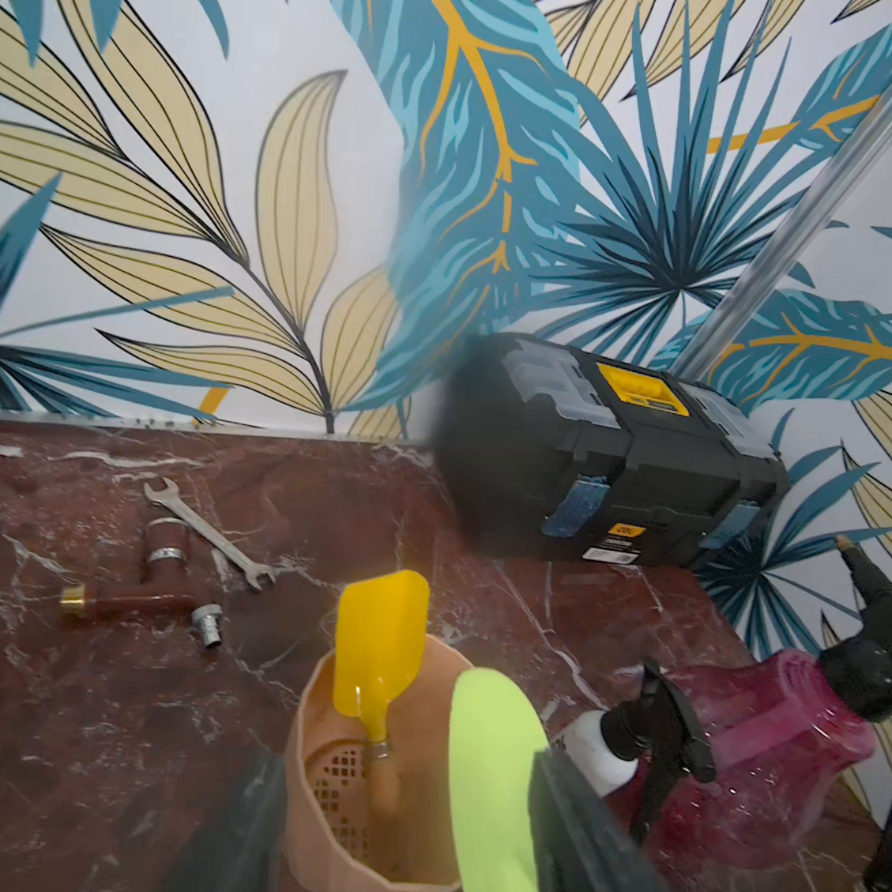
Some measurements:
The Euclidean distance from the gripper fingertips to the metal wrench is 41 cm.
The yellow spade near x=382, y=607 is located 24 cm from the end effector's fingertips.
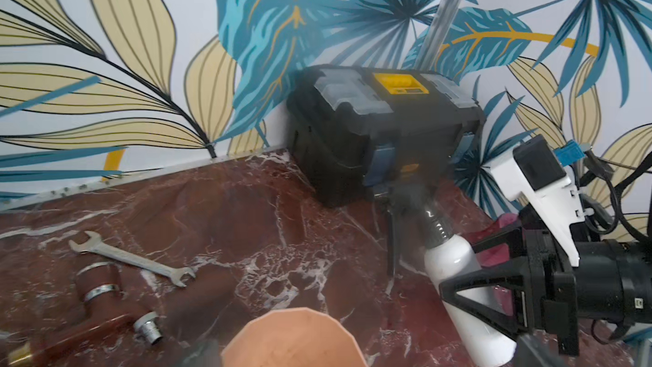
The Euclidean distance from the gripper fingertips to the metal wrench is 45 cm.
